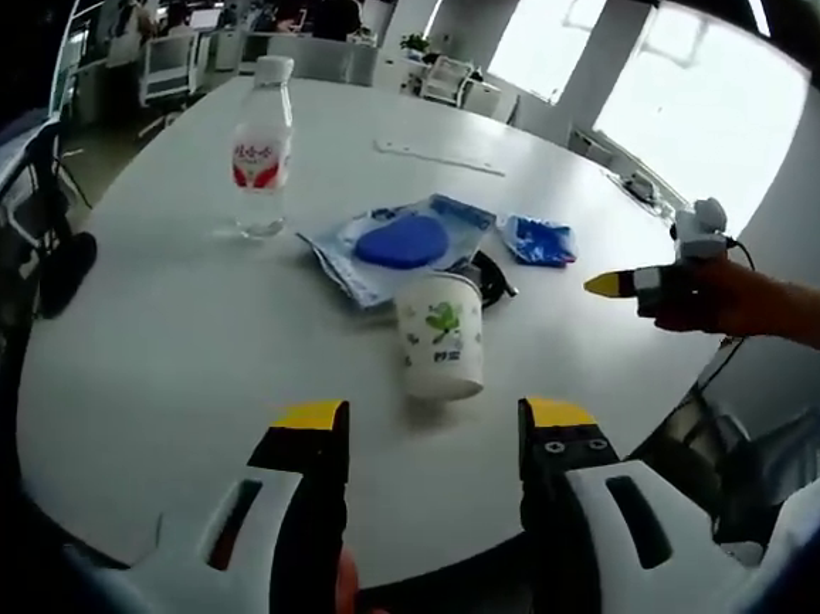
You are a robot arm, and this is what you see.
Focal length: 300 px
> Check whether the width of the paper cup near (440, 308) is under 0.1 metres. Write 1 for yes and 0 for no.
1
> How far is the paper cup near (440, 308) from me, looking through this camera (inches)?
8.0
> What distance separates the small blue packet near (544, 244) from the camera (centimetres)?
43.2
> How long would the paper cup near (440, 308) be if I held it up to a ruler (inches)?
3.5
